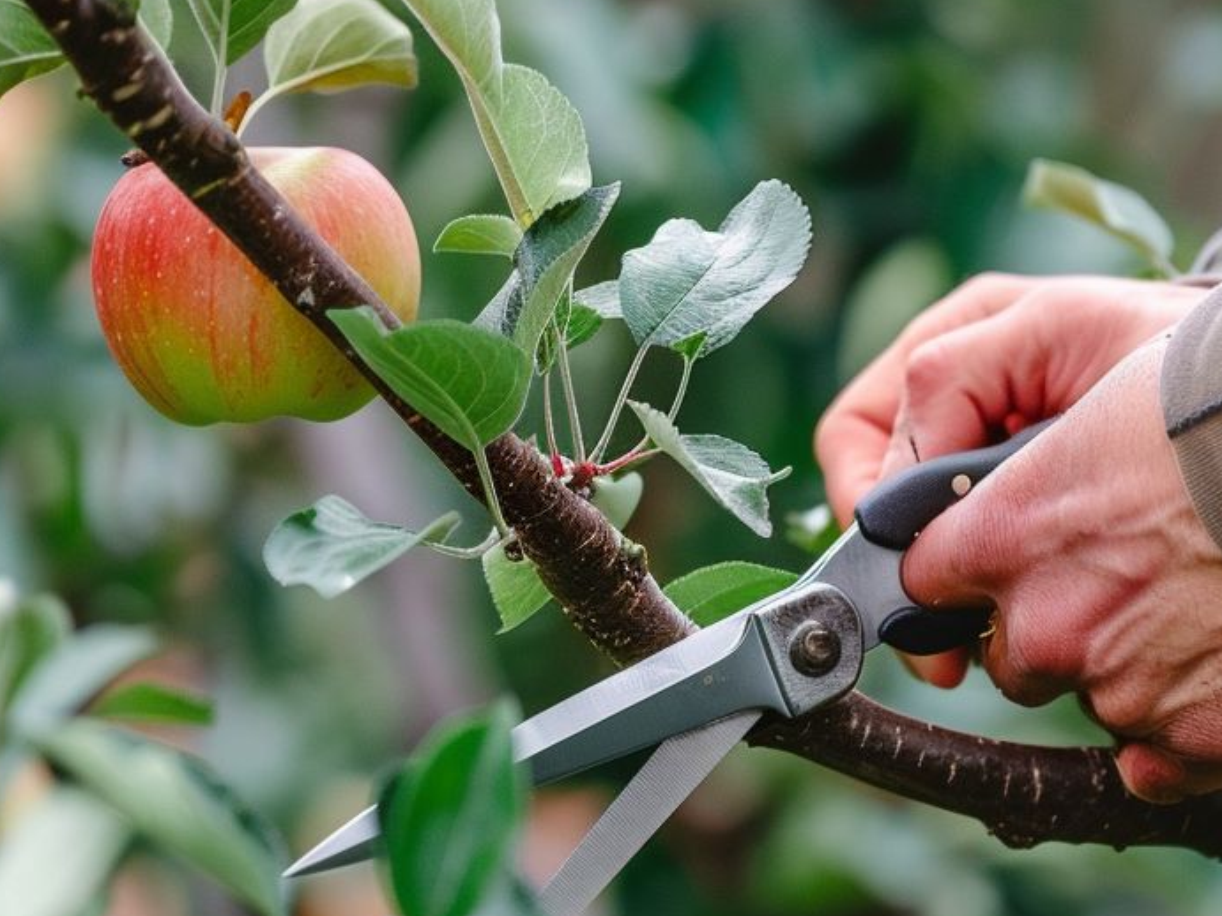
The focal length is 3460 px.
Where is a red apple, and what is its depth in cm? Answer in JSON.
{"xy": [230, 306], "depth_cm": 74.2}
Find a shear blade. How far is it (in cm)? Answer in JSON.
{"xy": [614, 718], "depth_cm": 74.8}
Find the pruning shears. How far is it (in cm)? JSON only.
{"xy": [718, 699], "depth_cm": 74.9}
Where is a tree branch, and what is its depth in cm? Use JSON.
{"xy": [519, 467], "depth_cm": 70.5}
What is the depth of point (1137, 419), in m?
0.773
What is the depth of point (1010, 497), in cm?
78.6
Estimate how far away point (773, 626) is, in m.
0.755
